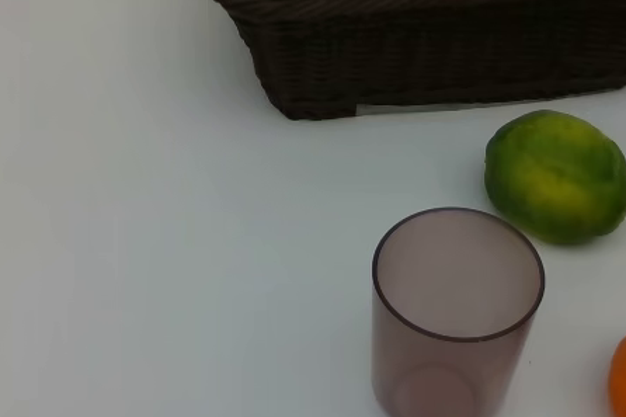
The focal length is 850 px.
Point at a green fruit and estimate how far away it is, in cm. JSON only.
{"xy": [559, 176], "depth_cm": 43.2}
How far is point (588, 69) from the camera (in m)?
0.510
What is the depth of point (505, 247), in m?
0.345
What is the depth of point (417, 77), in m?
0.496
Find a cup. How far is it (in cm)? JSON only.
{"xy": [452, 323], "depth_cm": 36.2}
